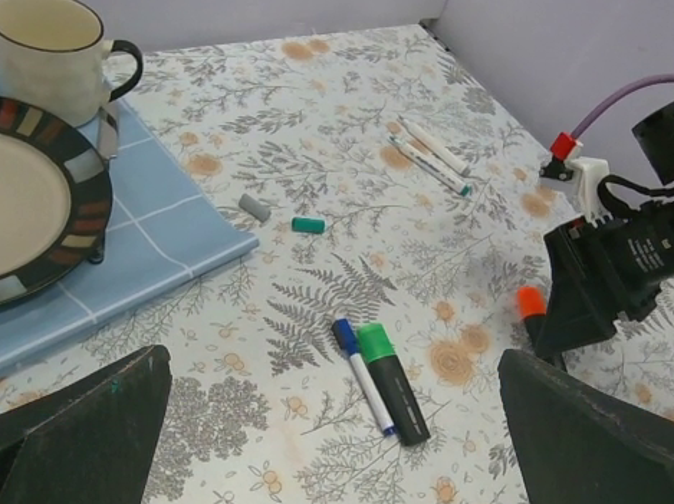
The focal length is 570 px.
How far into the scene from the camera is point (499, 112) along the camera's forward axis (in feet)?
2.63

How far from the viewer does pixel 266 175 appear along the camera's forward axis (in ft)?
1.89

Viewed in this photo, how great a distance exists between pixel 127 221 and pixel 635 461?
465 millimetres

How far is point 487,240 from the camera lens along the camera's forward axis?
2.039 ft

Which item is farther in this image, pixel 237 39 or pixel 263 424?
pixel 237 39

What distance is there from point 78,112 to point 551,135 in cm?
62.4

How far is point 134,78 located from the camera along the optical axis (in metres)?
0.53

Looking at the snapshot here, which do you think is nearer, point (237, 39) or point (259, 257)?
point (259, 257)

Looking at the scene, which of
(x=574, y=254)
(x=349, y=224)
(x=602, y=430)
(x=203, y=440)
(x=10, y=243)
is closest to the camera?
(x=602, y=430)

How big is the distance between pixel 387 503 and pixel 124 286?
25.7cm

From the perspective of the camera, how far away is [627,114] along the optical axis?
2.398ft

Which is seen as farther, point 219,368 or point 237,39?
point 237,39

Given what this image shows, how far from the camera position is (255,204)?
1.755 ft

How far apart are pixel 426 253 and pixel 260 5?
0.38 metres

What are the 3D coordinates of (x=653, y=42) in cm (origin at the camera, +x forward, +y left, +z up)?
(68.9, -38.1, 25.2)

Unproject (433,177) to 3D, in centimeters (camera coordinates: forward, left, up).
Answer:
(66.1, -11.2, 8.6)

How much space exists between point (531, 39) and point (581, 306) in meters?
0.49

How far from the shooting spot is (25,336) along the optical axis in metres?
0.38

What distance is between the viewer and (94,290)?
1.397 feet

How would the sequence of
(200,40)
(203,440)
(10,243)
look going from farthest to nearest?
(200,40), (10,243), (203,440)

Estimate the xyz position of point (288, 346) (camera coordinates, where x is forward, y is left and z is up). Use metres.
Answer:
(0.458, 0.040, -0.078)

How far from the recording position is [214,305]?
461 mm

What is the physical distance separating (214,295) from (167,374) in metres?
0.33
